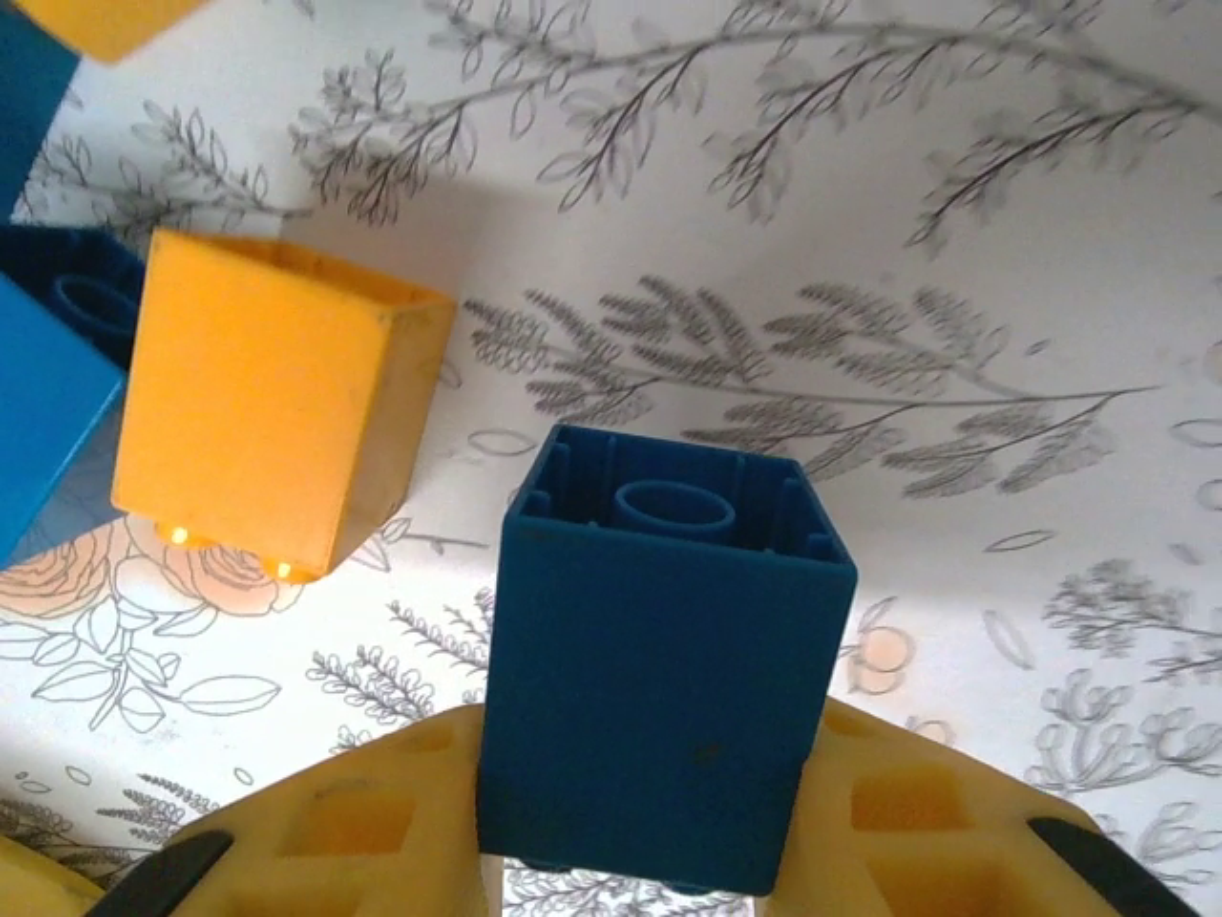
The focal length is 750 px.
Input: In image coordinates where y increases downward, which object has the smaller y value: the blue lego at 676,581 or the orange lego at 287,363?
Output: The orange lego.
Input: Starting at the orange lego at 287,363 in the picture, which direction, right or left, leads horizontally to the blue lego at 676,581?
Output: Right.
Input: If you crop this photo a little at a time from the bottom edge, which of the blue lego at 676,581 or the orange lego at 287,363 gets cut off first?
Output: The blue lego.
